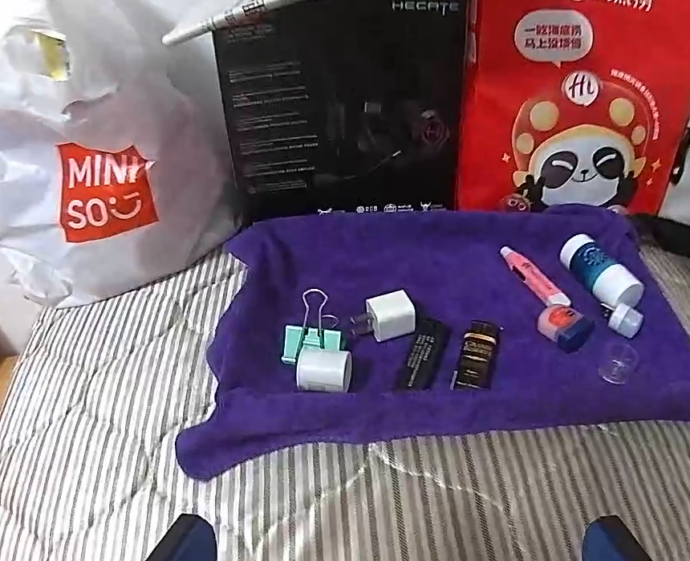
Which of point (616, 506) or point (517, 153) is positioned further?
point (517, 153)

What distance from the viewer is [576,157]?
42.5 centimetres

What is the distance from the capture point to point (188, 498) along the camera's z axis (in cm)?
27.7

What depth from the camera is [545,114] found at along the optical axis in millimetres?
405

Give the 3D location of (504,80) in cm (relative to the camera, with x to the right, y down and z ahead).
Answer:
(13.1, -18.1, 39.2)

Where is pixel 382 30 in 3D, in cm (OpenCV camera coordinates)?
(2.5, -21.3, 37.6)

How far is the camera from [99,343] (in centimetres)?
40.0

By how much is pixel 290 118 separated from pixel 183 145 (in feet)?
0.314

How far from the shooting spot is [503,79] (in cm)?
39.1

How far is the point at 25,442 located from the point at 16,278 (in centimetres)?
19.9

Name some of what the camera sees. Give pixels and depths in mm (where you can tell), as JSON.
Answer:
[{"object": "pink tube", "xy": [533, 274], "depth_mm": 395}, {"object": "clear cup", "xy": [618, 363]}, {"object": "white-and-blue bottle", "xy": [601, 270], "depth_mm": 366}, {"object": "red paper bag", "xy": [577, 85], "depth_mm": 390}, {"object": "black-and-gold tube", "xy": [476, 354], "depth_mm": 331}, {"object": "white Miniso bag", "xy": [87, 165], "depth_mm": 355}]

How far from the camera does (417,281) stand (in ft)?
1.356

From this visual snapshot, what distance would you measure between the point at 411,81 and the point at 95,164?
10.58 inches

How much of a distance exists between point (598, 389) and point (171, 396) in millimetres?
299

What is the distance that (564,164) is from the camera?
1.410 feet

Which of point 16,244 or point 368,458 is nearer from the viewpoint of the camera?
point 368,458

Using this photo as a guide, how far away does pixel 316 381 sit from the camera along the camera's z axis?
31.1 centimetres

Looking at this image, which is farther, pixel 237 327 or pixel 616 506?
pixel 237 327
